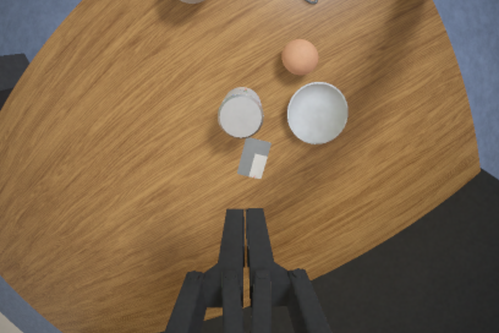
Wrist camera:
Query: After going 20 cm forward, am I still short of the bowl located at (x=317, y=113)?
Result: Yep
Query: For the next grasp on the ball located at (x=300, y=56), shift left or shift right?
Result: Right
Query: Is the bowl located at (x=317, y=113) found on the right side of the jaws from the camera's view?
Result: Yep
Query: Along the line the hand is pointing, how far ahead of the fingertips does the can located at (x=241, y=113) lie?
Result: 10.8 in
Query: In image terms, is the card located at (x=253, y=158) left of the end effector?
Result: Nope
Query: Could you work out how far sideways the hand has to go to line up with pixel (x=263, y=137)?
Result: Right by 1.7 in
